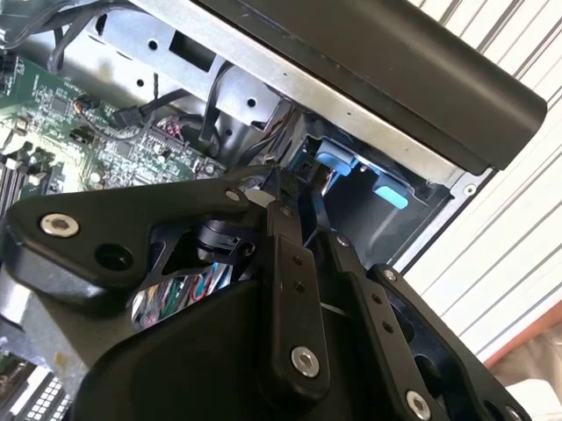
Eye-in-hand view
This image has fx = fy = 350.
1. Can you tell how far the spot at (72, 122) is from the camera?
~28.9 centimeters.
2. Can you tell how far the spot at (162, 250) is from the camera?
~8.9 centimeters.
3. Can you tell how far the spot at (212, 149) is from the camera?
~30.0 centimeters.
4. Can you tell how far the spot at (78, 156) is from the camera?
~30.2 centimeters.
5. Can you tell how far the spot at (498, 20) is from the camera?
~26.1 centimeters.
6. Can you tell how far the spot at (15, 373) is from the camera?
~34.8 centimeters.
